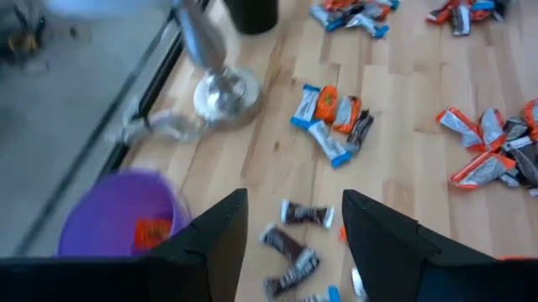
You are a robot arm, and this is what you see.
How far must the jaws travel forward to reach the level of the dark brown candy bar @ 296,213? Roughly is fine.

24 cm

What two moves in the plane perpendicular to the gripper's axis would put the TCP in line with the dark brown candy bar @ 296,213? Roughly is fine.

2 cm right, 16 cm down

